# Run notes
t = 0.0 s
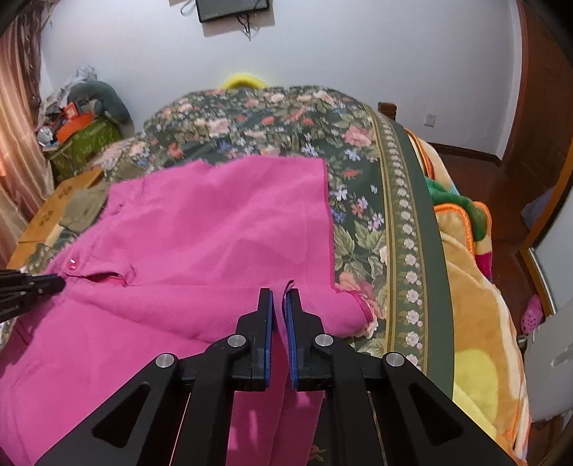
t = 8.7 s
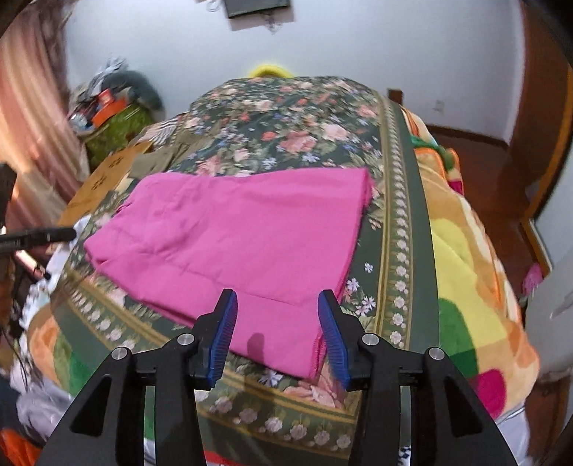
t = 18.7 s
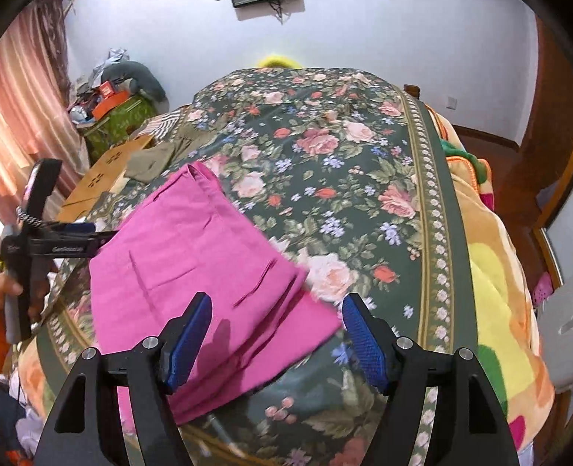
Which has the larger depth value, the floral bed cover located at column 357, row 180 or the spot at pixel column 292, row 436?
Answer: The floral bed cover located at column 357, row 180, I'd say.
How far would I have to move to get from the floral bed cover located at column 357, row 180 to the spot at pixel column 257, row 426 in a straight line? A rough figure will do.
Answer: Looks like 276 mm.
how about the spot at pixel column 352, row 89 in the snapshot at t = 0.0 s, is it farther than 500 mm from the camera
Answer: Yes.
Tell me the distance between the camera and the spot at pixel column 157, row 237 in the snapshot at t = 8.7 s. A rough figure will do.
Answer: Estimated at 233 mm.
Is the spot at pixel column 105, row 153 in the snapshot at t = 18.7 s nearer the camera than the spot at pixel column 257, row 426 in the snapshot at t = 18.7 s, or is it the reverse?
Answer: Should be the spot at pixel column 257, row 426 in the snapshot at t = 18.7 s.
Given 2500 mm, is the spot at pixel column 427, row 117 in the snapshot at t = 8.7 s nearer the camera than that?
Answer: Yes.
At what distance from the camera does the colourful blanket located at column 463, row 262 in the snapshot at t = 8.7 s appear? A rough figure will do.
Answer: It's roughly 221 mm from the lens.
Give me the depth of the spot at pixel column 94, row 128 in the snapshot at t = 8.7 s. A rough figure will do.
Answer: It's 1082 mm away.
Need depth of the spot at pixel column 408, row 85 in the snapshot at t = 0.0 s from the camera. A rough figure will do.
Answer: It's 1110 mm away.
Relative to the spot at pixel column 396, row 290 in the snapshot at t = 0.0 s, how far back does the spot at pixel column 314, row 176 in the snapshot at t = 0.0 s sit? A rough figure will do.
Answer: About 76 mm further away.
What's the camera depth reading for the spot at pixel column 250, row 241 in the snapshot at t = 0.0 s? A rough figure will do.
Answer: About 189 mm.
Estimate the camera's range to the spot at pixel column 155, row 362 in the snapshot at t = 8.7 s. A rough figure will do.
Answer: Approximately 62 mm.
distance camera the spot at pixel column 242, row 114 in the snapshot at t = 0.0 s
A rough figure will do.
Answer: It's 505 mm away.
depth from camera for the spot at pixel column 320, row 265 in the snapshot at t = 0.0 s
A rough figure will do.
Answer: Somewhere near 183 mm.
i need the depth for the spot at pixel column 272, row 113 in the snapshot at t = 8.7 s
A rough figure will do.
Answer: It's about 465 mm away.
